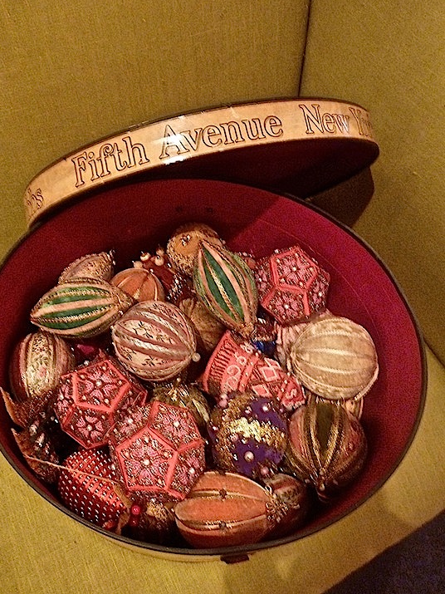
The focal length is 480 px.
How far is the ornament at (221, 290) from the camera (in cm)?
46.0
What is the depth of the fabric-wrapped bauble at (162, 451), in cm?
37.1
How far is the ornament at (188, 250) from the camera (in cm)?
51.8
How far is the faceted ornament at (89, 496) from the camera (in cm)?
36.3
